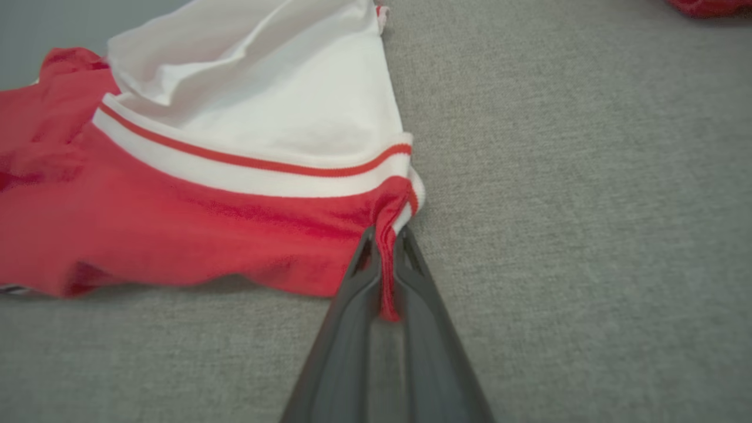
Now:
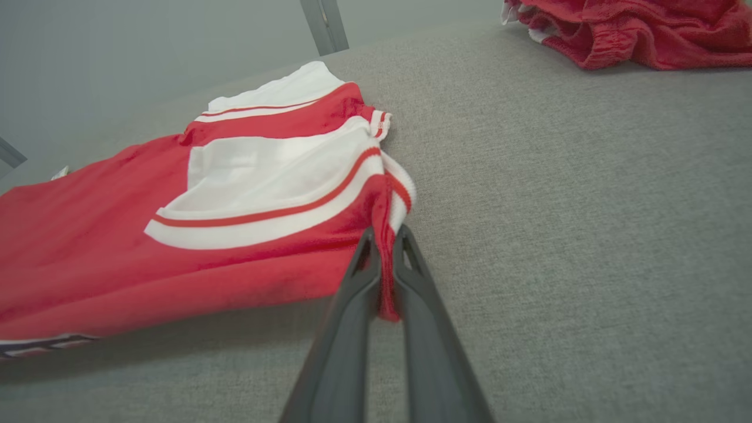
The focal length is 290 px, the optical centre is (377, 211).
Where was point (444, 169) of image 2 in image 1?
[482, 168]
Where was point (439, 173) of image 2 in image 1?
[473, 175]
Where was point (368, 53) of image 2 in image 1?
out of view
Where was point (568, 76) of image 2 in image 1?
[667, 23]
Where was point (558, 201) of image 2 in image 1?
[680, 245]
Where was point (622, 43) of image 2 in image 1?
out of view
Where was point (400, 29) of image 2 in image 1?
out of view
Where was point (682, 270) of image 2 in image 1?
out of view
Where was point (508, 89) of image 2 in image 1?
[578, 36]
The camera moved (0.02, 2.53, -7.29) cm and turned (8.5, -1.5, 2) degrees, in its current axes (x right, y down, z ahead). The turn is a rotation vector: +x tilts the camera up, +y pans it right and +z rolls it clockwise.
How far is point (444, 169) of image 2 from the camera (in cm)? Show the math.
Same point in image 1: (482, 168)
Lens distortion: small
With the camera's turn undone = (482, 168) rotated by (-8.5, 1.5, -2) degrees = (489, 207)
Parallax in x = 489 - 444 = 45 px
Pixels from centre = 489 - 377 = 112 px
Depth = (focal length · move right - pixels from centre · move ahead) / parallax = (290 · 0.02 - 112 · (-7.29)) / 45 = (5.8 - (-816.48)) / 45 = 822.28 / 45 = 18.3 cm
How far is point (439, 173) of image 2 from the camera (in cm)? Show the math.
Same point in image 1: (473, 175)
Lens distortion: small
With the camera's turn undone = (473, 175) rotated by (-8.5, 1.5, -2) degrees = (480, 215)
Parallax in y = 215 - 173 = 42 px
Pixels from centre = 215 - 211 = 4 px
Depth = (focal length · move down - pixels from centre · move ahead) / parallax = (290 · 2.53 - 4 · (-7.29)) / 42 = (733.7 - (-29.16)) / 42 = 762.86 / 42 = 18.2 cm
